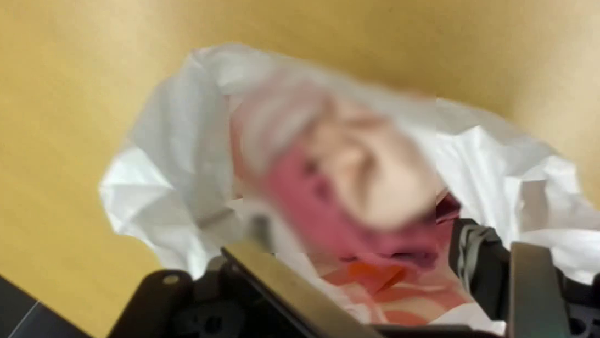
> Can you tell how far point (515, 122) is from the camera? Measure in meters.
Somewhere near 0.432 meters.
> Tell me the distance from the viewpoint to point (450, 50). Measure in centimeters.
Close to 42.2 centimeters.
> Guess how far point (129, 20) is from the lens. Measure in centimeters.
Somewhere near 50.4 centimeters.
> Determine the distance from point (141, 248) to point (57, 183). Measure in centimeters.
About 17.1 centimeters apart.
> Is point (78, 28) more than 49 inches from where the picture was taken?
No.
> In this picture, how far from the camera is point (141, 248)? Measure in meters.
It's roughly 0.657 meters from the lens.
